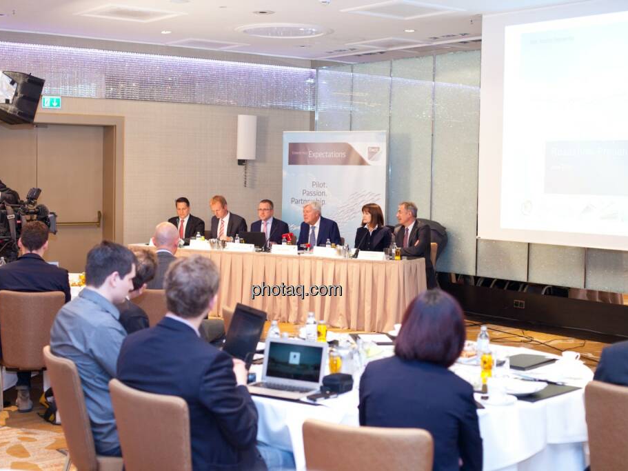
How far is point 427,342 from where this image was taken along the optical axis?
2.47m

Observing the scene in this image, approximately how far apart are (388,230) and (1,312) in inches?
178

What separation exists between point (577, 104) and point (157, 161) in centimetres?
551

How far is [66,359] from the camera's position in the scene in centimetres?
310

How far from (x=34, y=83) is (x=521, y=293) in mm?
5718

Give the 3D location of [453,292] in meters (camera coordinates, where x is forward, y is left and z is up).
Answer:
(9.94, -1.73, -0.71)

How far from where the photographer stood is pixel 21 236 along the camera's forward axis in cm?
513

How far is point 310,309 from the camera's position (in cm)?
846

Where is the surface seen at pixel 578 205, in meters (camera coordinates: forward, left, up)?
(7.59, -2.50, 0.28)

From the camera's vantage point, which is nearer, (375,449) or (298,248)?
(375,449)

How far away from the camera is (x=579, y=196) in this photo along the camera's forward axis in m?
7.58

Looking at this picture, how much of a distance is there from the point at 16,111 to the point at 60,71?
253 centimetres

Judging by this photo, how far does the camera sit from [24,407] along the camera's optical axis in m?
5.46

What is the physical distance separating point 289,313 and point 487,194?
95.9 inches

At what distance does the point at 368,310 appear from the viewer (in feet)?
26.4

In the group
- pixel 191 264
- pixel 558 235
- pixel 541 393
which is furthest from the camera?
pixel 558 235

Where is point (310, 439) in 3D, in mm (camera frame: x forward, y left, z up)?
(2486, 11, -635)

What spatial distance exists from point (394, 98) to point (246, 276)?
11.6ft

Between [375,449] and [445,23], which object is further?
[445,23]

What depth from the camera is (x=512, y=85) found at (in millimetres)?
7982

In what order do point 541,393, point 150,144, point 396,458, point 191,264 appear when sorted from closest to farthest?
point 396,458
point 191,264
point 541,393
point 150,144

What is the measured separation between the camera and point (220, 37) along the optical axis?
971 cm

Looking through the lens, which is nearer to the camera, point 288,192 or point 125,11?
point 125,11
